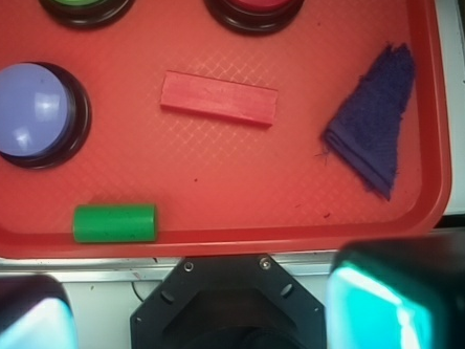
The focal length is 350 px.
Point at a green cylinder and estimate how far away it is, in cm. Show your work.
Location: (113, 222)
Endpoints: (72, 225), (155, 222)
Apparent span = √((155 − 72)² + (225 − 222)²) = 83 px
Actual span ≈ 6.3 cm
Depth = focal length × actual span ÷ apparent span = 350 × 6.3 ÷ 83 = 26.6 cm
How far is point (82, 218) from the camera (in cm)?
25.8
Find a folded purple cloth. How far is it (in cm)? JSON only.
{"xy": [374, 132], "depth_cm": 28.4}
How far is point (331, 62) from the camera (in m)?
0.292
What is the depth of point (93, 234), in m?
0.257
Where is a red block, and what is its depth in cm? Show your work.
Location: (220, 99)
Endpoints: (161, 89), (275, 109)
Apparent span = √((275 − 161)² + (109 − 89)²) = 116 px
Actual span ≈ 9.3 cm
Depth = focal length × actual span ÷ apparent span = 350 × 9.3 ÷ 116 = 28.1 cm
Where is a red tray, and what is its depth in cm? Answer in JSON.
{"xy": [200, 176], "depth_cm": 28.4}
